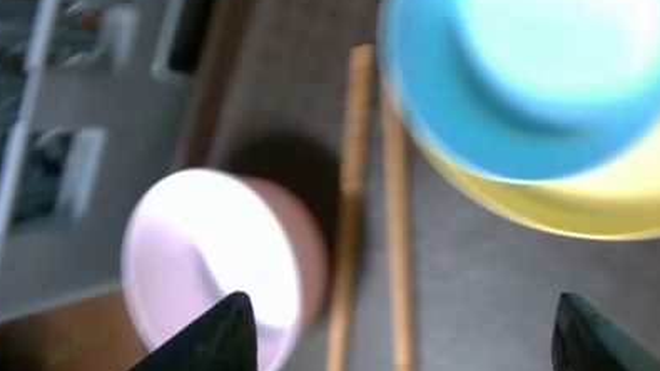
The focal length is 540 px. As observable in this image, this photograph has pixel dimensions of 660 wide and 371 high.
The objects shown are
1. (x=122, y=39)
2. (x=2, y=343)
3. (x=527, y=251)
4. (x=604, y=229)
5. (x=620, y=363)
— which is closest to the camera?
(x=620, y=363)

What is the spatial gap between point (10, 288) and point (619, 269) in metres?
0.315

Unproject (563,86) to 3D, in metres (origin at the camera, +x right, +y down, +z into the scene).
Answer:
(0.107, -0.045, 0.235)

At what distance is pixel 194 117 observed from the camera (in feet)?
1.126

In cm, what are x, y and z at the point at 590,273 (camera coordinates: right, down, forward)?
(12.1, 4.1, 24.2)

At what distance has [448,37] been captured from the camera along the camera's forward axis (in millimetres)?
247

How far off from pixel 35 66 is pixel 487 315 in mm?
250

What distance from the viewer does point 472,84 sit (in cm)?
25.1

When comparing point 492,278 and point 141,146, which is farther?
point 141,146

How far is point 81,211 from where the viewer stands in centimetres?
33.3

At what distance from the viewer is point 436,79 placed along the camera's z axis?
240 millimetres

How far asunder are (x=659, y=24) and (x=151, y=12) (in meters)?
0.254

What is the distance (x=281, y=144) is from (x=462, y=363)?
15.6 cm

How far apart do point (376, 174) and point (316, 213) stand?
45mm

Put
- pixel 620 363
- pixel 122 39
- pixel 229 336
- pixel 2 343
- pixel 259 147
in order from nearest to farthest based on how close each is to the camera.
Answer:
pixel 620 363, pixel 229 336, pixel 122 39, pixel 259 147, pixel 2 343

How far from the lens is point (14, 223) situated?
309 mm

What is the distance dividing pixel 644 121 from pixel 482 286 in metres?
0.118

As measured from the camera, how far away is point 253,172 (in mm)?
336

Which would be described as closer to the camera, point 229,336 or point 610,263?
point 229,336

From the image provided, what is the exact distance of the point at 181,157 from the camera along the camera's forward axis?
355 millimetres

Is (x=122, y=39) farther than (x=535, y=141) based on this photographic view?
Yes

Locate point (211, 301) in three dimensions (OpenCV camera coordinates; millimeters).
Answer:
(-73, 72, 361)

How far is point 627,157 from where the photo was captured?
0.738ft
